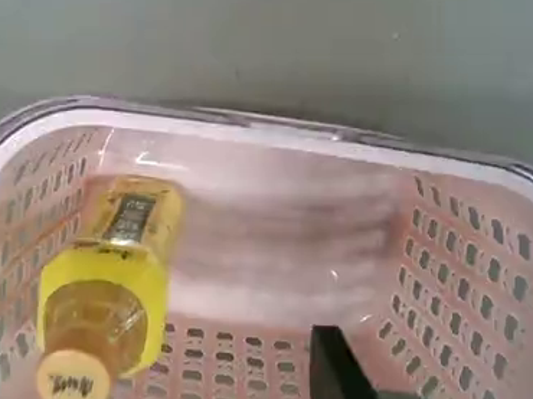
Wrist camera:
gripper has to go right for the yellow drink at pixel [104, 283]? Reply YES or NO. NO
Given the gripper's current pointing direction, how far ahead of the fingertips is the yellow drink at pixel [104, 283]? 3.7 in
